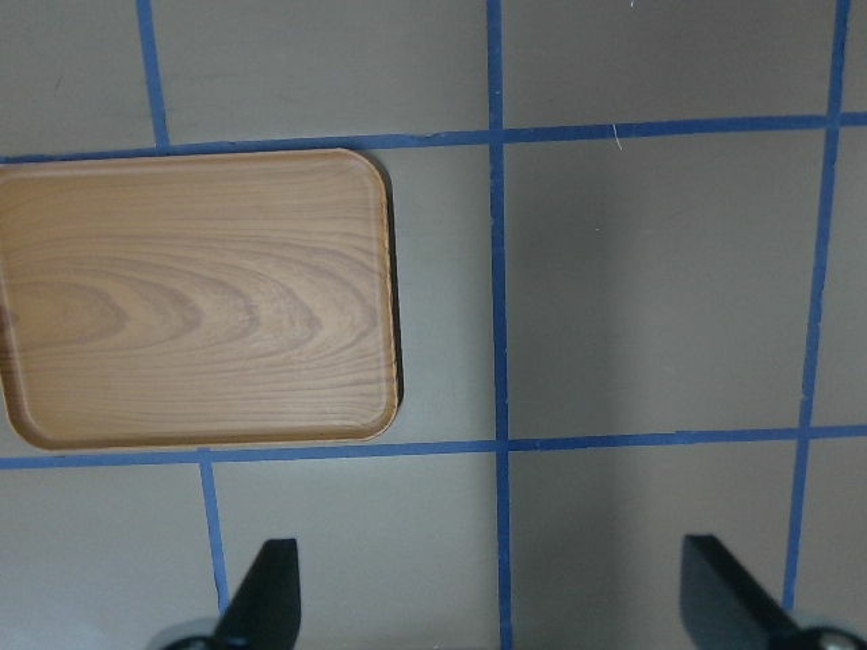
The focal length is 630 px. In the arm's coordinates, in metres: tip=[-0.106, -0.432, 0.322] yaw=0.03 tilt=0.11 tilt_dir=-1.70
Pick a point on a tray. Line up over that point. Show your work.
Tray: at (197, 298)
Where the gripper would land: (461, 311)
Error right in the image ≈ -0.201 m
Error up in the image ≈ 0.011 m
Image right, in the arm's axes = (cos(yaw), sin(yaw)) = (cos(0.03), sin(0.03)) = (1.000, 0.030)
Image up, in the arm's axes = (-sin(yaw), cos(yaw)) = (-0.030, 1.000)
Move = error right * image right + error up * image up = -0.201 * (1.000, 0.030) + 0.011 * (-0.030, 1.000) = (-0.201, 0.005) m
Goal = tip + move = (-0.106, -0.432) + (-0.201, 0.005) = (-0.307, -0.427) m
Distance to move = sqrt((-0.201)^2 + 0.005^2) = 0.201 m
Lined up before moving (within 0.02 m)? 0.201 >= 0.02, so no
